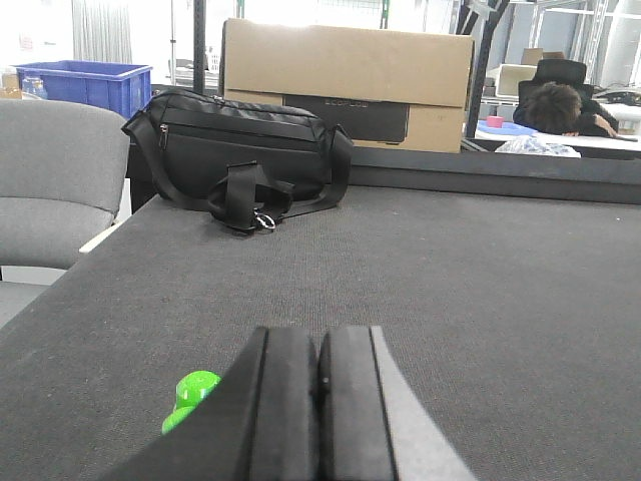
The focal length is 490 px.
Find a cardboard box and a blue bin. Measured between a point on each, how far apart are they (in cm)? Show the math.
Cardboard box: at (393, 85), depth ~ 91.3 cm
Blue bin: at (118, 87), depth ~ 144.9 cm
Gap in the image plane ~ 72.5 cm
Depth gap = 144.9 - 91.3 = 53.6 cm
Distance = sqrt(gap in the image plane**2 + depth gap**2) = sqrt(72.5**2 + 53.6**2) = 90.2 cm
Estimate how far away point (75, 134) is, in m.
1.163
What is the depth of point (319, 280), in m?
0.539
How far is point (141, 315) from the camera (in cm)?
45.1
